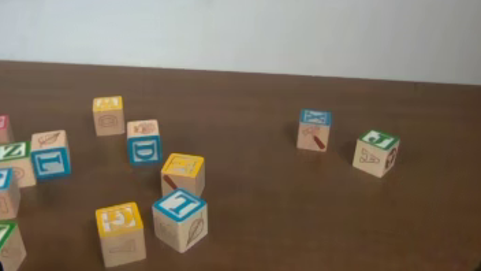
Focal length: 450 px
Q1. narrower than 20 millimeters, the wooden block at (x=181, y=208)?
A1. No.

